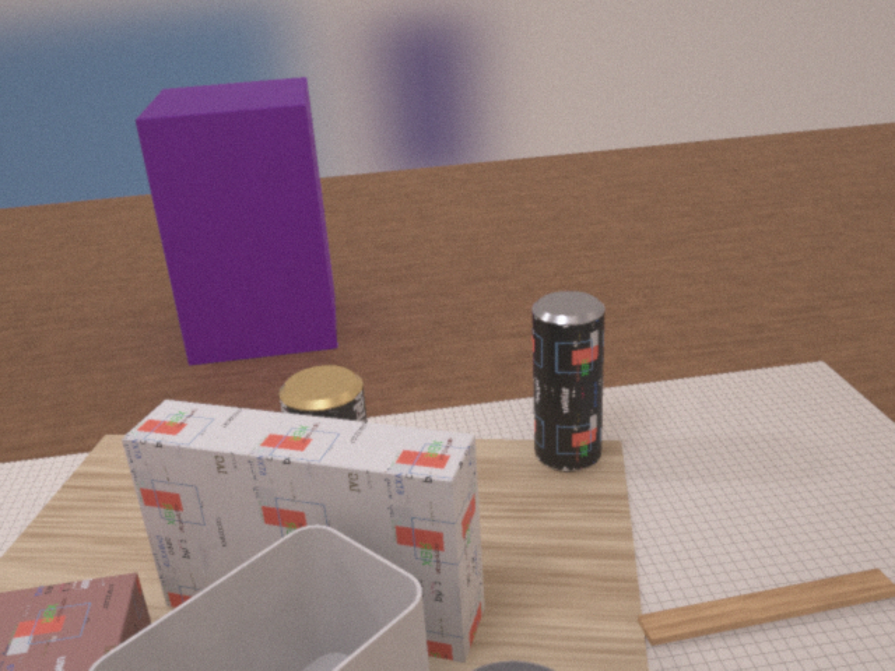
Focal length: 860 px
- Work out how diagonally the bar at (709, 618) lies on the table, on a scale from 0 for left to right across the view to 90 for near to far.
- 11°.
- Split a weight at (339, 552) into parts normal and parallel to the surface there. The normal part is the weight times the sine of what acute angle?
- 0°.
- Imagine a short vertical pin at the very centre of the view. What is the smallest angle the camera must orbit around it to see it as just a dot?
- 64°.
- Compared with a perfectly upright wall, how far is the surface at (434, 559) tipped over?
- 0°.
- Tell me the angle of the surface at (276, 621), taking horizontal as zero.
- 90°.
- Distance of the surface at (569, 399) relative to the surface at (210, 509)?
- 27 cm.
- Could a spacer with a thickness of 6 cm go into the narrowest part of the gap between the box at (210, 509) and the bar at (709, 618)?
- Yep.
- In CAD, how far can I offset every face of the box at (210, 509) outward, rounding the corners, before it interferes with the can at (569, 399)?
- 15 cm.
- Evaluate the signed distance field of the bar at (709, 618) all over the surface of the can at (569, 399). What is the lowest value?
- 15 cm.
